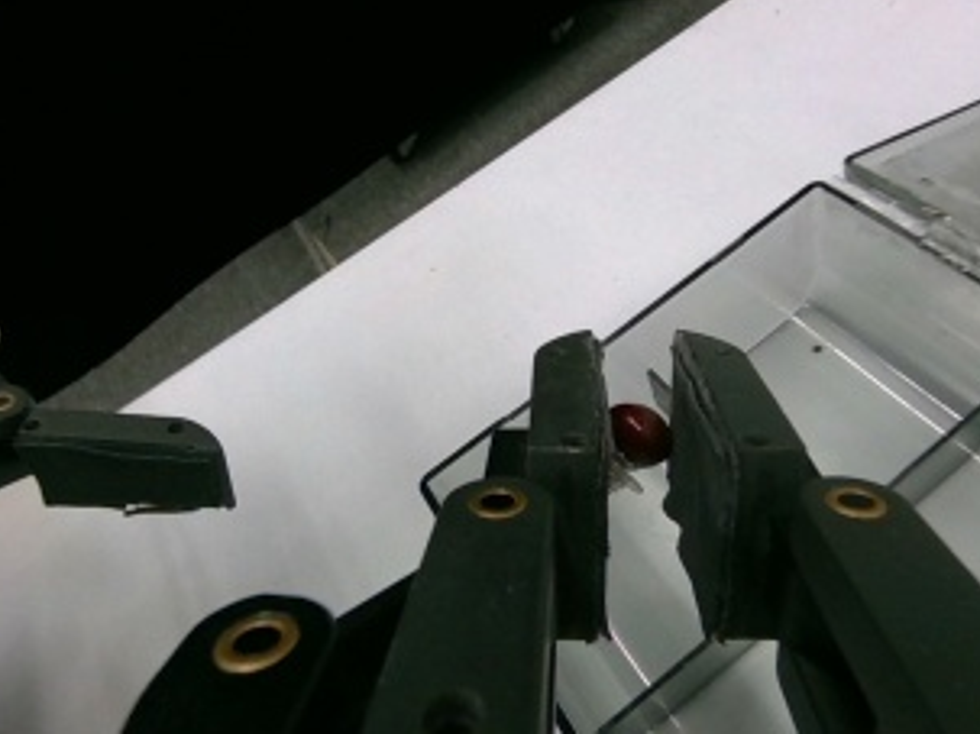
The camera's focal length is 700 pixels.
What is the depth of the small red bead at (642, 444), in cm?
11.3
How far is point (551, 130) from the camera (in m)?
0.290
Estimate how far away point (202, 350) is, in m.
1.284
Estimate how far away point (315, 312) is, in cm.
27.0
